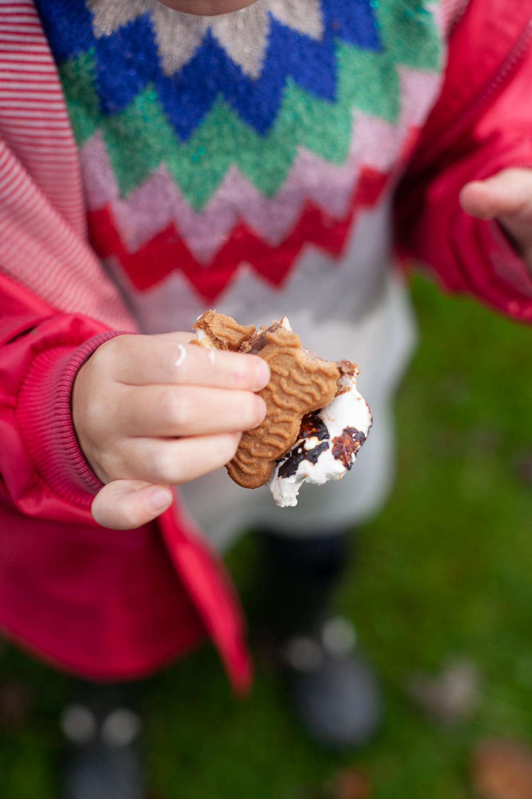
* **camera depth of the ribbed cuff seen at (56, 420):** 34.9 cm.
